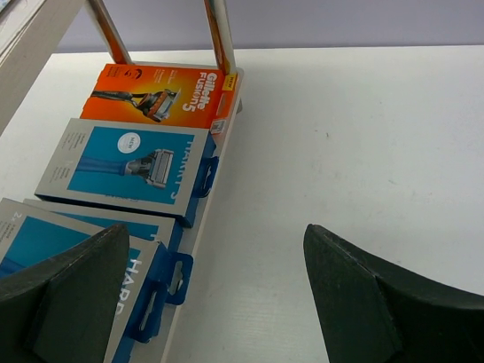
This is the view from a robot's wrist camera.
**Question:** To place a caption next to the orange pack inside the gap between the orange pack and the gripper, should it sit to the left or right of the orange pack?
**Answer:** right

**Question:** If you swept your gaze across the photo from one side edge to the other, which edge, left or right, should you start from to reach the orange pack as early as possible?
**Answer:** left

